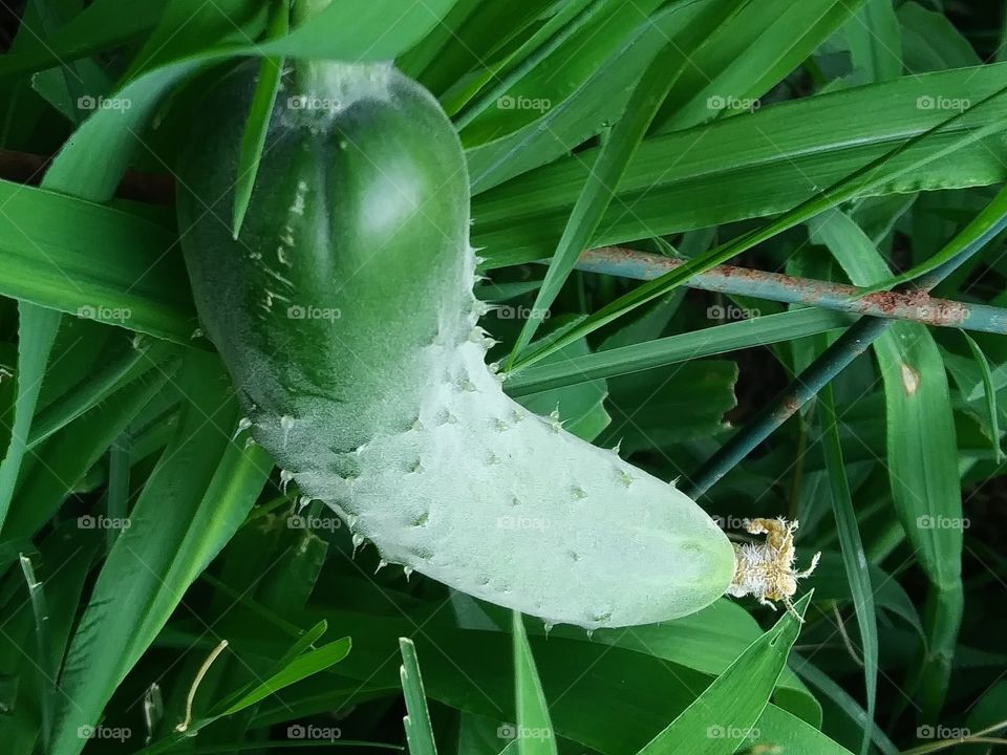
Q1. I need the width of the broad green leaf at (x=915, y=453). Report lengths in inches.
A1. 0.6 inches.

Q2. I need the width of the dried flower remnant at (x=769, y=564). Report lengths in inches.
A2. 0.6 inches.

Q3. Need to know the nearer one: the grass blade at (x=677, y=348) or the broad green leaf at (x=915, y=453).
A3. The grass blade.

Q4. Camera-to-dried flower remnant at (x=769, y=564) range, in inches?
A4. 9.6 inches.

